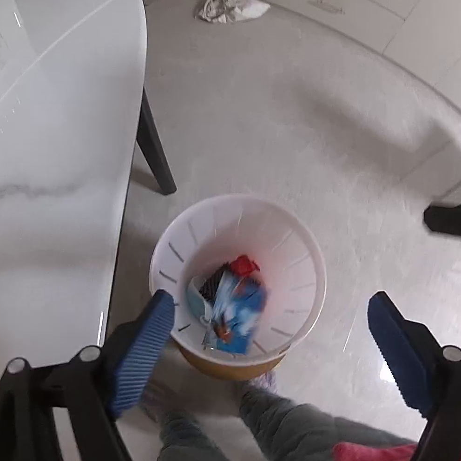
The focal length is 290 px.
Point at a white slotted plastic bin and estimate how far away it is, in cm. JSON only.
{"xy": [304, 247], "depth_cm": 45.8}
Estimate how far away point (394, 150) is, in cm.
123.3
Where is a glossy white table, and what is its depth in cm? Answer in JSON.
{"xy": [43, 145], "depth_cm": 16.1}
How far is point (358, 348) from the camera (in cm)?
92.1
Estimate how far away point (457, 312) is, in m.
1.067
